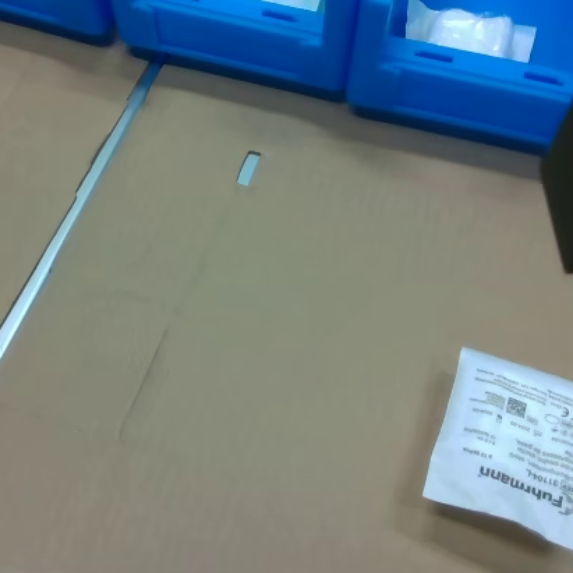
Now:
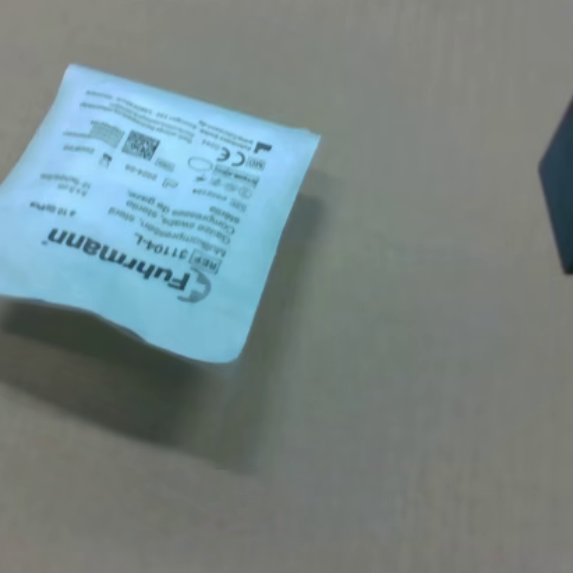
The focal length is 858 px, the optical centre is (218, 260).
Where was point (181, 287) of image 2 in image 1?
[559, 505]
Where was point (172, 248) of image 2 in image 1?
[548, 478]
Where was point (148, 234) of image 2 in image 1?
[533, 469]
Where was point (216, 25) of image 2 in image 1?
[528, 296]
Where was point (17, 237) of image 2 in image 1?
[461, 470]
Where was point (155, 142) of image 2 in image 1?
[524, 405]
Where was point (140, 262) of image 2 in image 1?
[532, 488]
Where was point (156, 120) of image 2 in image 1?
[522, 389]
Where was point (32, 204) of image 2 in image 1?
[465, 449]
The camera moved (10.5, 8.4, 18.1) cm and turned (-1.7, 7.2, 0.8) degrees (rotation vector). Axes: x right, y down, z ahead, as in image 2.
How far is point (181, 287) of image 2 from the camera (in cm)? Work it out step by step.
Match in image 1: (559, 505)
Lens distortion: small
Without the rotation = (559, 505) rotated by (1.7, -7.2, -0.8) degrees = (440, 465)
Disparity in x = 440 - 181 = 259 px
Pixels from centre = 440 - 218 = 222 px
Depth = (focal length * move right - pixels from centre * move ahead) / disparity = (858 * 10.5 - 222 * 18.1) / 259 = (9009 - 4018.2) / 259 = 4990.8 / 259 = 19.3 cm
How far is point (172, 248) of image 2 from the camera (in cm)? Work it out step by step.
Match in image 1: (548, 478)
Lens distortion: small
Without the rotation = (548, 478) rotated by (1.7, -7.2, -0.8) degrees = (430, 440)
Disparity in x = 430 - 172 = 258 px
Pixels from centre = 430 - 218 = 212 px
Depth = (focal length * move right - pixels from centre * move ahead) / disparity = (858 * 10.5 - 212 * 18.1) / 258 = (9009 - 3837.2) / 258 = 5171.8 / 258 = 20.0 cm
